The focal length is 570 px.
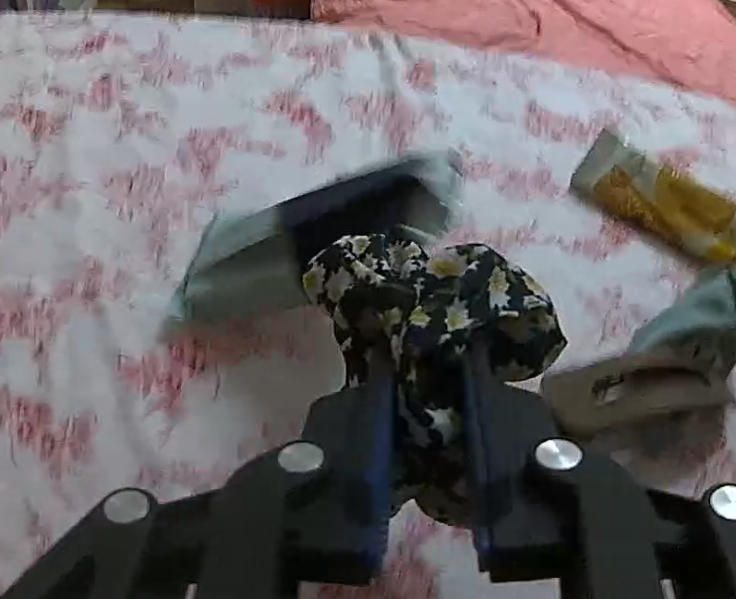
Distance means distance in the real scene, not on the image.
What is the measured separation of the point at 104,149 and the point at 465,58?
0.856 feet

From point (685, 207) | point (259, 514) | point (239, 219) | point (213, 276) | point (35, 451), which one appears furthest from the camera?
point (685, 207)

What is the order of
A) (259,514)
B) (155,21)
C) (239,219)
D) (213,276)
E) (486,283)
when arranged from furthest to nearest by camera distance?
(155,21) → (239,219) → (213,276) → (486,283) → (259,514)

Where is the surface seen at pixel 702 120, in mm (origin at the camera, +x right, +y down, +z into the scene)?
(279, -143, 397)

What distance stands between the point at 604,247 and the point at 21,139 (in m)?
0.322

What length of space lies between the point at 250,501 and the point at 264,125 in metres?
0.259

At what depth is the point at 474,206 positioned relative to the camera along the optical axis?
0.924 feet

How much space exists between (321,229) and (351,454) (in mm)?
120

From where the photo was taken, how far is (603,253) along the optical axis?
0.275 m

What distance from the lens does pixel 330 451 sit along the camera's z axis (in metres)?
0.085

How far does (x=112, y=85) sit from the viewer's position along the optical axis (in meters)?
0.302

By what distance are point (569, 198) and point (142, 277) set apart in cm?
22.5

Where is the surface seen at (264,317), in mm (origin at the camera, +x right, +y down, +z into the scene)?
(-41, 8, 222)

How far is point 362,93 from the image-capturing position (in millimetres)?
332

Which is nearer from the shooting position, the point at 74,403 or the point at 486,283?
the point at 486,283

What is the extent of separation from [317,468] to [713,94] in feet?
4.392

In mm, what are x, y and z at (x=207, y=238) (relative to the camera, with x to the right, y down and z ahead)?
(-68, -24, 231)

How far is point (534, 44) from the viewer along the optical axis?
0.977m

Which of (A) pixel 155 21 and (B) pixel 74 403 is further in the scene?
(A) pixel 155 21

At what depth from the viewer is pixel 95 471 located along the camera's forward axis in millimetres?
171

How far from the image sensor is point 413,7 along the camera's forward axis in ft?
3.343

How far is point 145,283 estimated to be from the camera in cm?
22.2

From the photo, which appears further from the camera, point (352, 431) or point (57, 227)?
point (57, 227)
